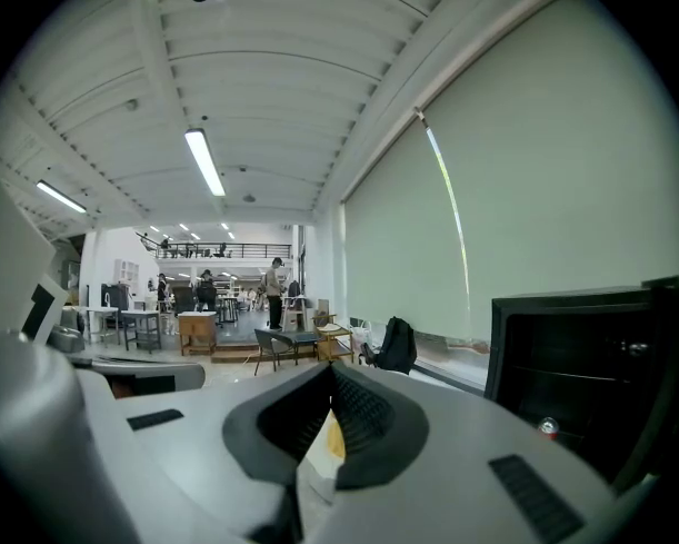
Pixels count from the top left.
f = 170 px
For the surface at column 373, row 235 and the surface at column 321, row 194, which is farther from the camera? Answer in JSON.
Answer:
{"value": "surface at column 321, row 194"}
depth from camera for the surface at column 467, row 179
Use m. No need to be exact. Answer in JSON.
Answer:
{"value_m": 0.8}
Is the gap between the camera and the surface at column 392, row 134 smaller than 0.62 meters? Answer in JSON.
Answer:
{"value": false}
Distance of the surface at column 212, row 318 from the lens in m? No need to be exact. Answer in JSON.
Answer:
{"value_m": 2.5}
In this picture, how far from the camera is the surface at column 489, row 312 in m? No need to be exact. Answer in JSON.
Answer:
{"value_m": 0.7}
How far into the scene is the surface at column 321, row 257, counting from the camera in m? No need to be exact. Answer in JSON.
Answer:
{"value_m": 3.0}
What's the 3D distance the surface at column 373, row 235 to the surface at column 212, row 318 in m? No need to be exact. Answer in JSON.
Answer:
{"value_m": 3.0}
